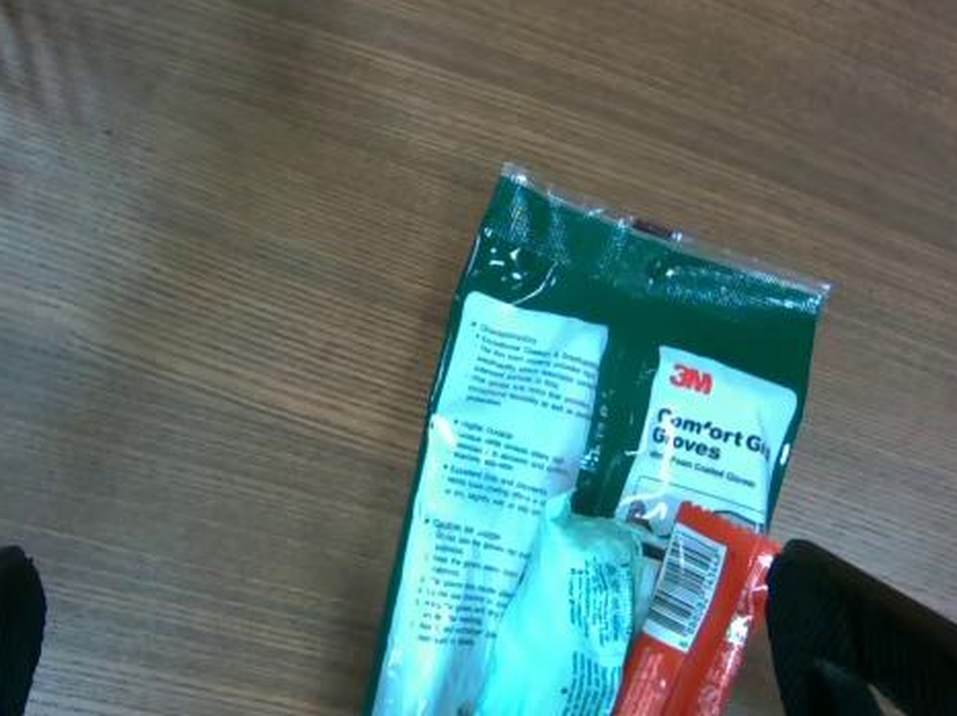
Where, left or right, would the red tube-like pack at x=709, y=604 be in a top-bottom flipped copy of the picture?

Right.

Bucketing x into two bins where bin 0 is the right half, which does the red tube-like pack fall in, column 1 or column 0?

Column 0.

